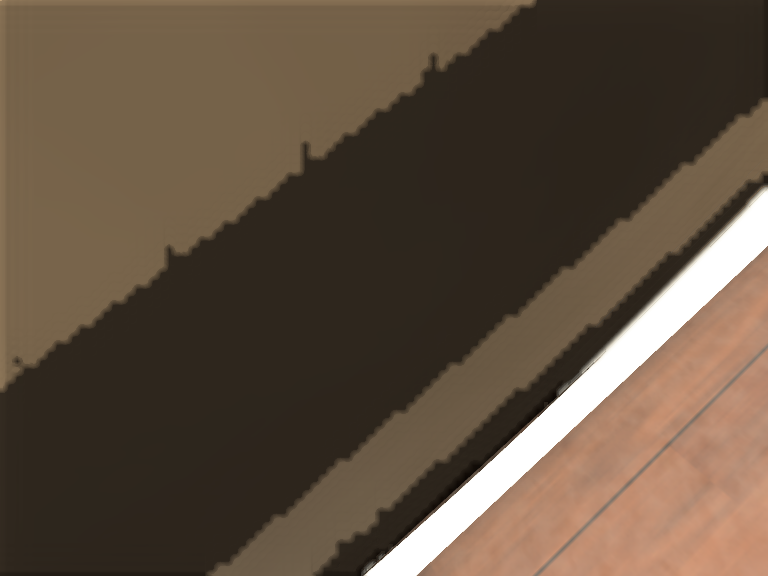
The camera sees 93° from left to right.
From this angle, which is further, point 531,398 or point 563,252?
point 531,398

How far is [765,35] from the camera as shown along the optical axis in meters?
0.170

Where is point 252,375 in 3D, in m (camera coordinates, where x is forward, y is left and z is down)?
(0.102, 0.037, 0.025)

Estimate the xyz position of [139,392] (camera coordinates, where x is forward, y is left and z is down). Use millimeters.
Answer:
(82, 55, 24)

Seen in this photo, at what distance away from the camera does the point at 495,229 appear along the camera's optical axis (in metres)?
0.133

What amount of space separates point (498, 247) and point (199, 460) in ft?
0.421

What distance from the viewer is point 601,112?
12.5 cm

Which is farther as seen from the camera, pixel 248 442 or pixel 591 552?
pixel 591 552

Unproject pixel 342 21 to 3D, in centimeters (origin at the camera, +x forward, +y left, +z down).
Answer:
(5.8, 0.7, -4.3)

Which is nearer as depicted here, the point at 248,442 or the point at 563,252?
the point at 248,442

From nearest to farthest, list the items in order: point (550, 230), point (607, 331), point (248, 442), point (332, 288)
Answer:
1. point (332, 288)
2. point (248, 442)
3. point (550, 230)
4. point (607, 331)

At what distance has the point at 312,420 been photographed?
143mm

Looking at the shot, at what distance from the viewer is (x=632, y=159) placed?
0.169m

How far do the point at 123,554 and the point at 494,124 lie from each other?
0.587 ft

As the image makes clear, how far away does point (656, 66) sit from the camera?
0.127m

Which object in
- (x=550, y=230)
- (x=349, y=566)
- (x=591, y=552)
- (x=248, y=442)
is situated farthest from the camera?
(x=591, y=552)

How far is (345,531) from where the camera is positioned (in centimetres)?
32.5

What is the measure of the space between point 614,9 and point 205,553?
249mm

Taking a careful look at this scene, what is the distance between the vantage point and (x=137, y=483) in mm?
102

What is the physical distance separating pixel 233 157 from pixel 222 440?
0.299 feet

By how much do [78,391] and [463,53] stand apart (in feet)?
0.342

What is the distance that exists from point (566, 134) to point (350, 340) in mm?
99

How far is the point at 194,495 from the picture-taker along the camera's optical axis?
0.125m
